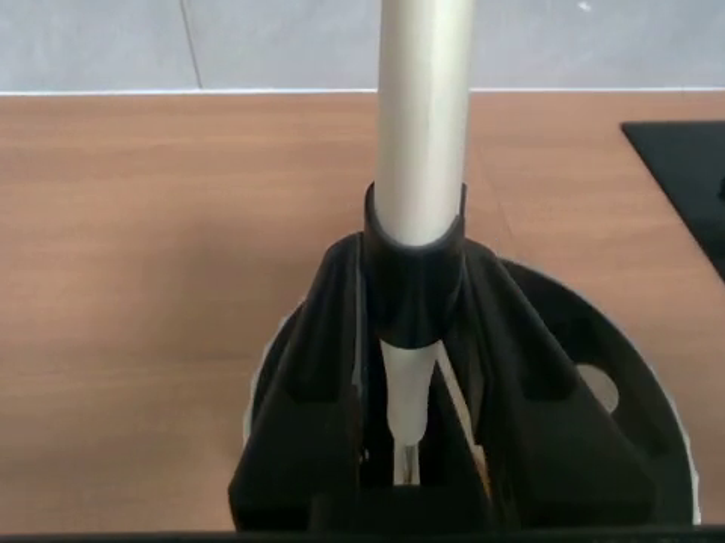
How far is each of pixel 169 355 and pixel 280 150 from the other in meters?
0.260

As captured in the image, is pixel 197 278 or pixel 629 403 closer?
pixel 629 403

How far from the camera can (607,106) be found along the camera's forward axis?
63.2 cm

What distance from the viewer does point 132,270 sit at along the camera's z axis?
0.423m

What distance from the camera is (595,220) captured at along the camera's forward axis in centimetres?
50.0

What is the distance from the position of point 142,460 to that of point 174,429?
0.090ft

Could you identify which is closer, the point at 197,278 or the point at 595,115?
the point at 197,278

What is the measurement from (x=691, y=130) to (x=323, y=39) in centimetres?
44.7

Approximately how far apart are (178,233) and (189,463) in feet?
0.691

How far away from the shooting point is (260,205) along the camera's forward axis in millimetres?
486

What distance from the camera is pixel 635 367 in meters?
0.168

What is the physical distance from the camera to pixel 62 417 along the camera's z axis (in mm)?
343

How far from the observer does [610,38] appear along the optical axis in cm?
62.8

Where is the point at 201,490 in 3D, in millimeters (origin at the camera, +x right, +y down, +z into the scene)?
(-106, 145, 324)

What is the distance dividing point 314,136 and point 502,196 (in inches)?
8.62

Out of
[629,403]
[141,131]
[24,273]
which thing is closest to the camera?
[629,403]

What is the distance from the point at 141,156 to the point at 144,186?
0.045 m

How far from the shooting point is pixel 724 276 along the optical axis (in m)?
0.420

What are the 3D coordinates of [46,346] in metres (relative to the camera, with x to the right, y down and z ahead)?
(-0.238, 0.056, 0.373)

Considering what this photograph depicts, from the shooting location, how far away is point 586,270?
46.2 centimetres

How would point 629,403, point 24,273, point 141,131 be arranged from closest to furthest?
point 629,403 < point 24,273 < point 141,131

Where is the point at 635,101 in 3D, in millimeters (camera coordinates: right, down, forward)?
(362, -226, 643)

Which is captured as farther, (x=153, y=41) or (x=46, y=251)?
(x=153, y=41)
